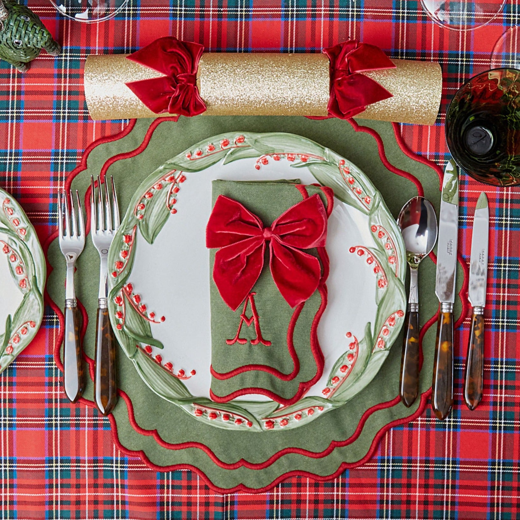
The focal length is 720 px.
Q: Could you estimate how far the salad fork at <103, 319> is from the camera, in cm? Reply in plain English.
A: The salad fork at <103, 319> has a depth from the camera of 68.6 centimetres.
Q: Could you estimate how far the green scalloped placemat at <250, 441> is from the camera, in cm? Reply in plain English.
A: The green scalloped placemat at <250, 441> has a depth from the camera of 69.3 centimetres.
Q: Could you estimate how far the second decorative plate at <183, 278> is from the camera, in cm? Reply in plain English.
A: The second decorative plate at <183, 278> has a depth from the camera of 69.3 centimetres.
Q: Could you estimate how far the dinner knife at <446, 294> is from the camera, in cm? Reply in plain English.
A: The dinner knife at <446, 294> has a depth from the camera of 68.9 centimetres.
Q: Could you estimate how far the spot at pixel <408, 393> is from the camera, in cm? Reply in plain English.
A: The spot at pixel <408, 393> has a depth from the camera of 68.7 centimetres.
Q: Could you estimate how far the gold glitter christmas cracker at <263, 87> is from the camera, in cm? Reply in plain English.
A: The gold glitter christmas cracker at <263, 87> has a depth from the camera of 67.1 centimetres.
